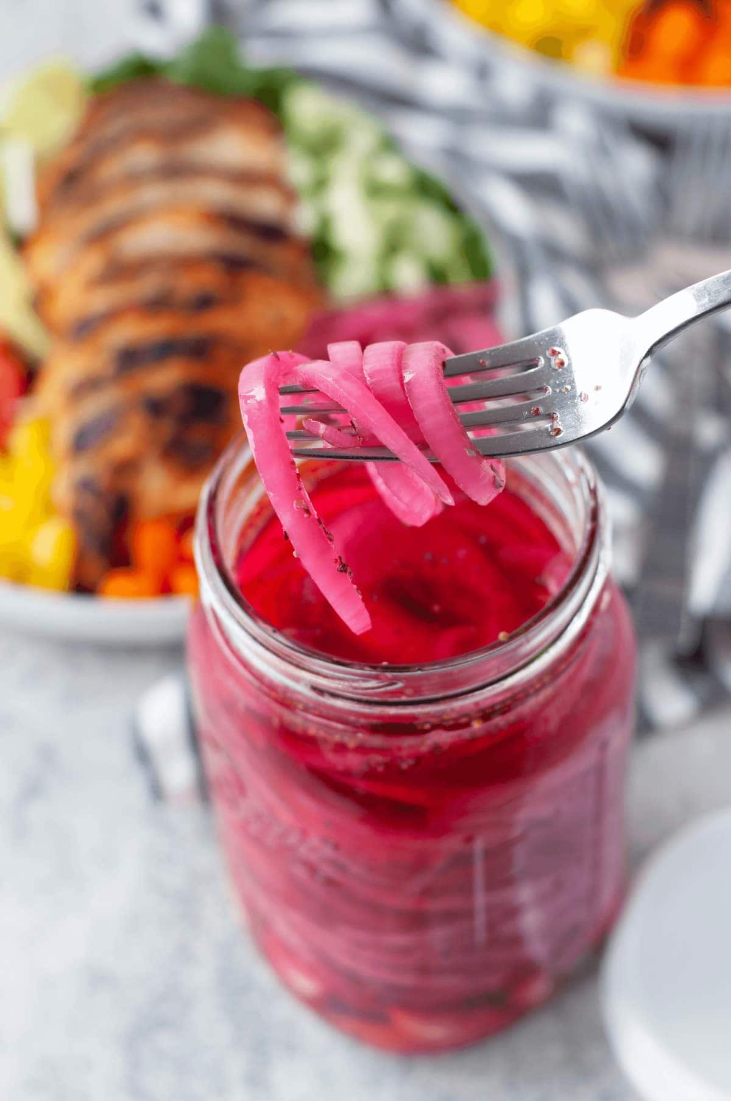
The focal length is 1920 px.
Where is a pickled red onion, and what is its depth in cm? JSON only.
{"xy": [290, 478], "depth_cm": 34.9}
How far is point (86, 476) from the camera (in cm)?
56.6
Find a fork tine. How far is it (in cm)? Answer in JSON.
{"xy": [463, 391], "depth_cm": 36.2}
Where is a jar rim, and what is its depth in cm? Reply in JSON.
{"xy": [393, 674], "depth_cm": 35.9}
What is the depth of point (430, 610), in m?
0.393
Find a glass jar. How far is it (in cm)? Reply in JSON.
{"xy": [422, 784], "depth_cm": 38.0}
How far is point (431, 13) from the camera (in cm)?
70.3
